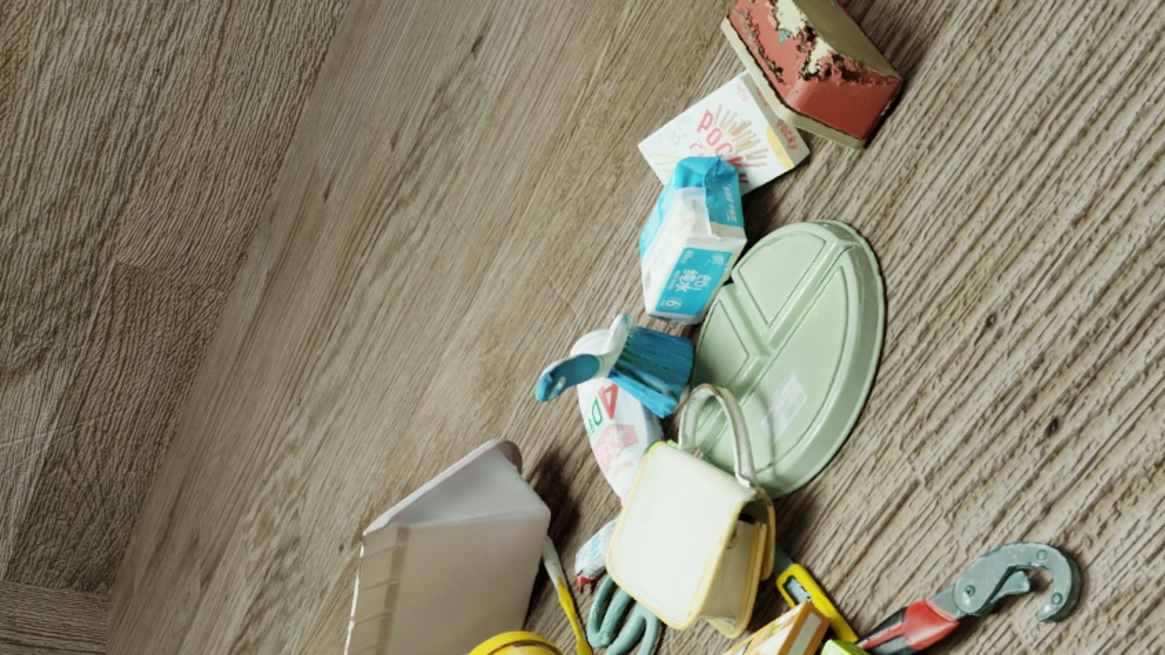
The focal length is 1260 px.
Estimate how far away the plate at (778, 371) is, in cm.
99.7
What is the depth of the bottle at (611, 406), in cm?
113.7
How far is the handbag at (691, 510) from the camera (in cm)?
97.9
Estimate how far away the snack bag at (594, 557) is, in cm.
115.7
